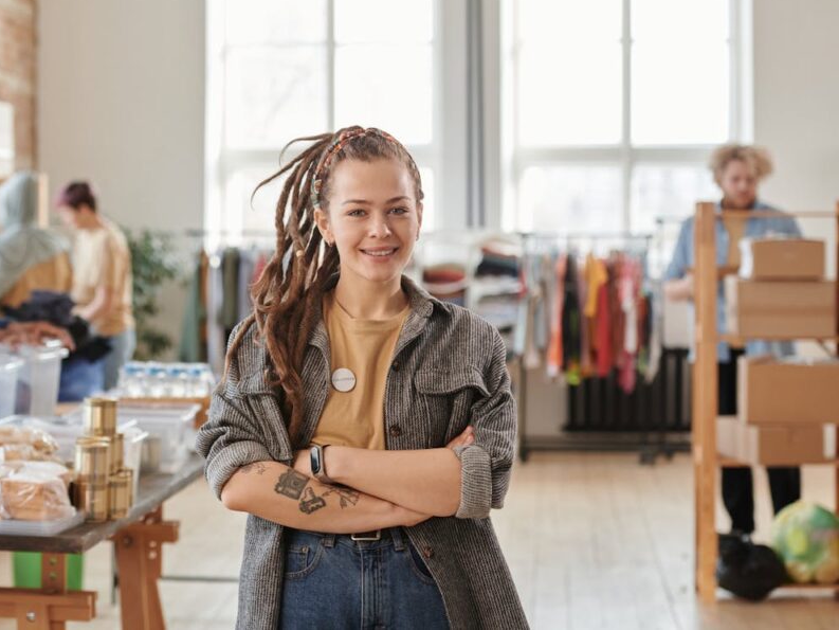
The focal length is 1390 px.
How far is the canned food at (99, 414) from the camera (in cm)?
289.8
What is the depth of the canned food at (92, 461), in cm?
283.2
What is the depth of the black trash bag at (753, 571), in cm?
490.2
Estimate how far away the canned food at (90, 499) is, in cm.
283.0
